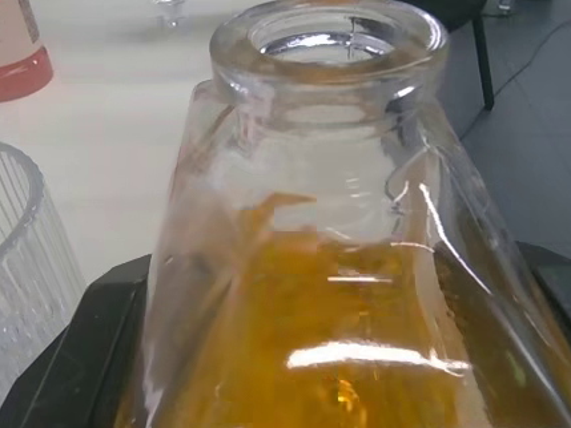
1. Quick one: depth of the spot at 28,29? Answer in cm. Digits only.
33.6
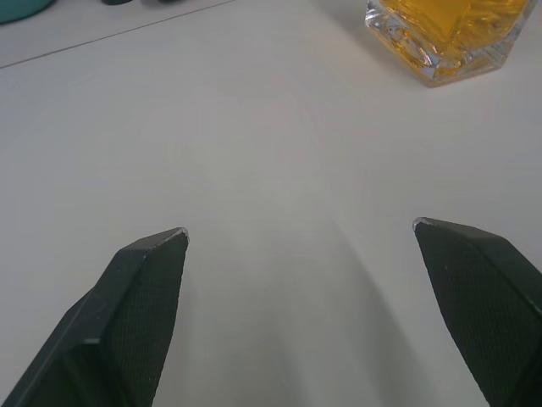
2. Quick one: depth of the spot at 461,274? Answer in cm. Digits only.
7.7
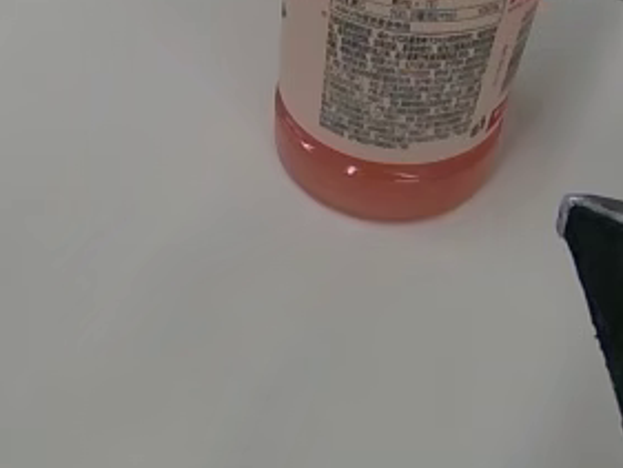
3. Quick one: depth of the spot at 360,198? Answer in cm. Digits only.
23.0
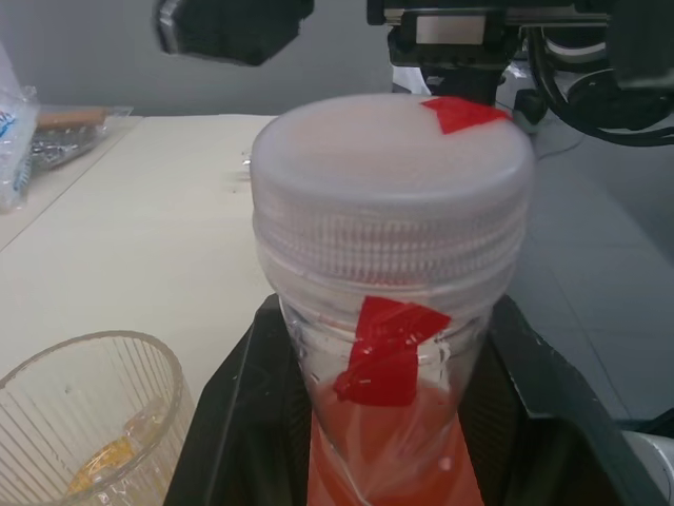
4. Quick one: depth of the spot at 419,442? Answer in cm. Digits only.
6.7
